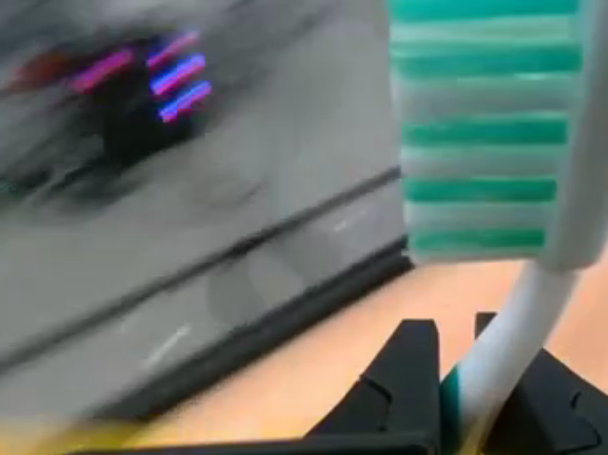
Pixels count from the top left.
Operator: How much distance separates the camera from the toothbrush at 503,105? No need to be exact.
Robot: 2 in
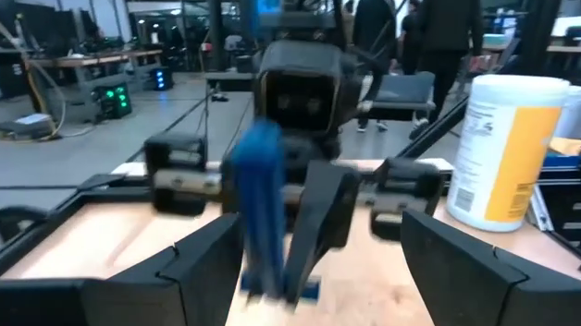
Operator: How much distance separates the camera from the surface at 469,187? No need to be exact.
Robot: 17 in
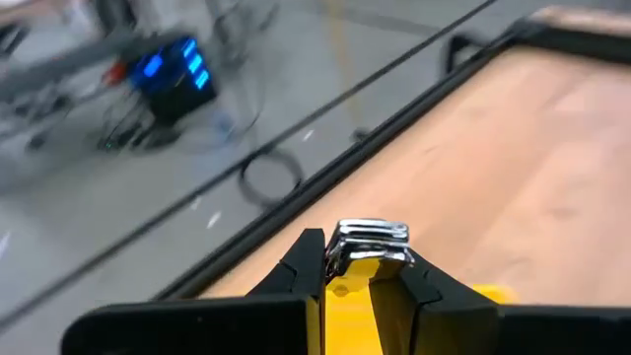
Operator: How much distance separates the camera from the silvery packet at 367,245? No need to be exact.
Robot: 3 in
